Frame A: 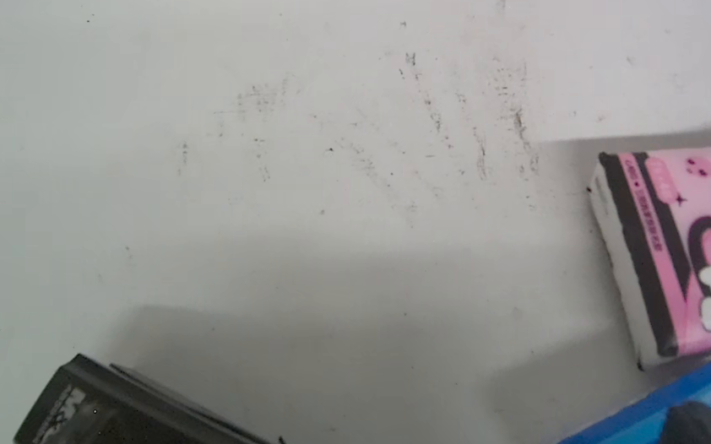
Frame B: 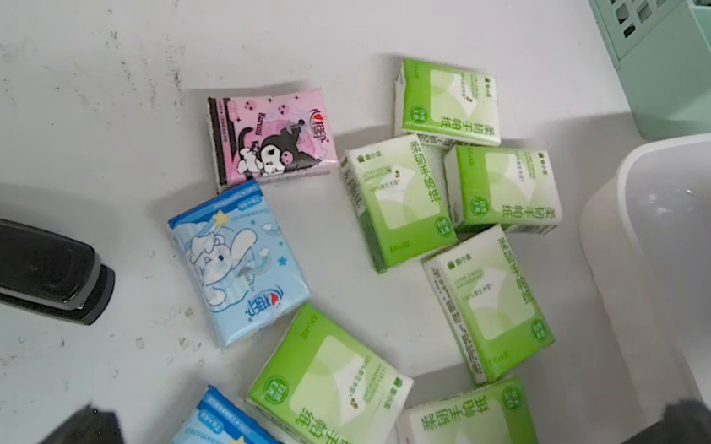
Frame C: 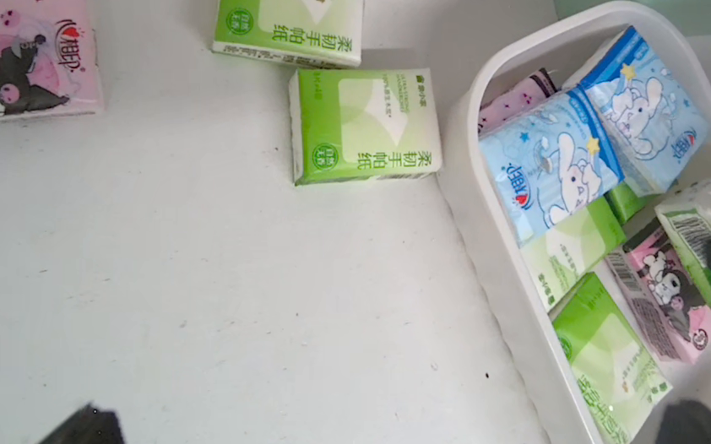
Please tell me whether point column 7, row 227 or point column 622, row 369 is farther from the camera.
point column 622, row 369

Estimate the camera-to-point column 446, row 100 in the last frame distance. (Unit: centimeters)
33 cm

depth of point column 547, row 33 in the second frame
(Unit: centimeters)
48 cm

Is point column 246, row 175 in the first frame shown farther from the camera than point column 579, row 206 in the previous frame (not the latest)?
no

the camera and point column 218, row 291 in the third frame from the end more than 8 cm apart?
yes

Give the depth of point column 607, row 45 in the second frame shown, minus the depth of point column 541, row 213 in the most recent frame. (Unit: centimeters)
21 cm

